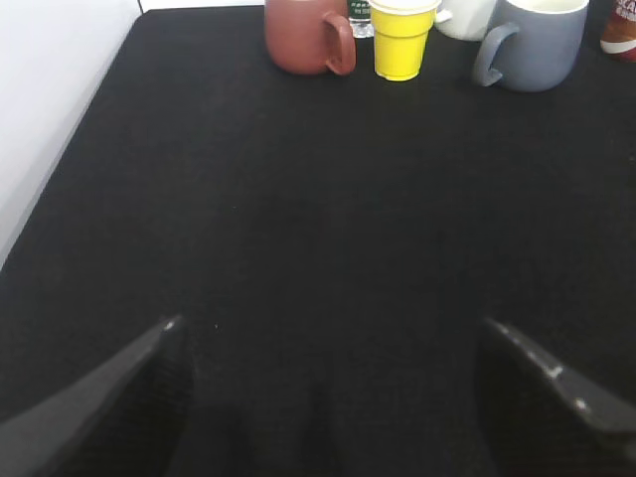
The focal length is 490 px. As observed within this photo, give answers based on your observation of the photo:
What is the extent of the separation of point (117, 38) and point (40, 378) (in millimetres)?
438

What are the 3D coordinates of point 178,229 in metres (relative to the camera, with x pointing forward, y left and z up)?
(0.379, 0.108, -0.006)

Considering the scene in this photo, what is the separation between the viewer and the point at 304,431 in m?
0.273

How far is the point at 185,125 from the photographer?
1.537 ft

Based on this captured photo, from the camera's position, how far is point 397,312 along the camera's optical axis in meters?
0.324

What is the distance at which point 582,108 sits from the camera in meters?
0.467

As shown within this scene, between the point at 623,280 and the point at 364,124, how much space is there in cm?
24.5

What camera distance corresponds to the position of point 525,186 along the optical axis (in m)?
0.400

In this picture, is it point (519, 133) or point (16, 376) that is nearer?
point (16, 376)

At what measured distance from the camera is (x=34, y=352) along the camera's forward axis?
312 millimetres

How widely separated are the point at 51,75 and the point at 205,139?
0.170 m

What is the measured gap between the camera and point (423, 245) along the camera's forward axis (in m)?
0.362

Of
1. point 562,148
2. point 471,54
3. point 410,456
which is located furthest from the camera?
point 471,54

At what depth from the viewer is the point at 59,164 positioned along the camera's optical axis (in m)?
0.435

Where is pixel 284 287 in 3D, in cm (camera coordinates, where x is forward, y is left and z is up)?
(33.9, 2.3, -4.6)

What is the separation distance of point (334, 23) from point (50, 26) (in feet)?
0.897

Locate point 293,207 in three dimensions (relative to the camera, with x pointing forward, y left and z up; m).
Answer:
(0.392, 0.020, 0.011)

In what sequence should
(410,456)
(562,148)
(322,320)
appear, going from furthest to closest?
(562,148)
(322,320)
(410,456)

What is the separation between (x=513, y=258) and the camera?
0.351 metres

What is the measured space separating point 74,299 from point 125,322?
1.77 inches

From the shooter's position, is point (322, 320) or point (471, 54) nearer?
point (322, 320)

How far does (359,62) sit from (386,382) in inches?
14.37

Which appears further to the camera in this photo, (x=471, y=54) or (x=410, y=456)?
(x=471, y=54)
